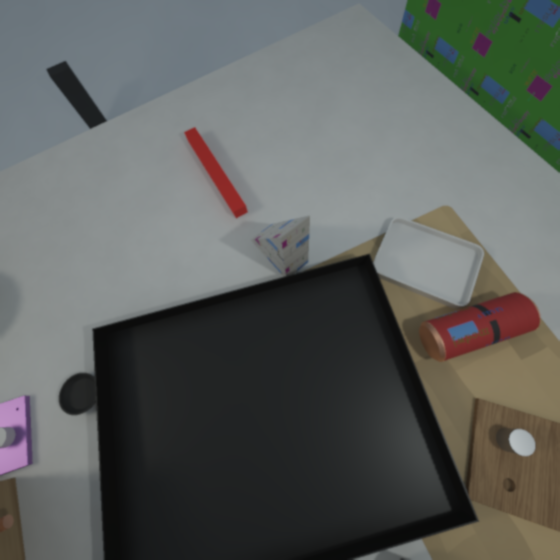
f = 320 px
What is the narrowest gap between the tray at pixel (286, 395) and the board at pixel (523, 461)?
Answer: About 0.7 cm
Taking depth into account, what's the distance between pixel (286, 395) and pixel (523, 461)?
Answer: About 28.5 cm
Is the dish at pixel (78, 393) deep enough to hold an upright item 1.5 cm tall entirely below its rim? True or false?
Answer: False
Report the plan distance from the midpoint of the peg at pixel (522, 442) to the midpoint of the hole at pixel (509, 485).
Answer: About 4.7 cm
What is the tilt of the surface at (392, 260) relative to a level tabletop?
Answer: About 0°
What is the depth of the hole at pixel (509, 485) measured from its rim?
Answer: About 0.7 cm
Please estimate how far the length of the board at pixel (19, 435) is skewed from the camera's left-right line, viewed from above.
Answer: About 71°
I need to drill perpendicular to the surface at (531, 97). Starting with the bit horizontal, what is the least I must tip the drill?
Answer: About 0°
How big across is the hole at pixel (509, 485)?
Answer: About 1.4 cm
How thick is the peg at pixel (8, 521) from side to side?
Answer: About 1.3 cm
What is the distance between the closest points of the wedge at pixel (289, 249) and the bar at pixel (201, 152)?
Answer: About 4.2 cm
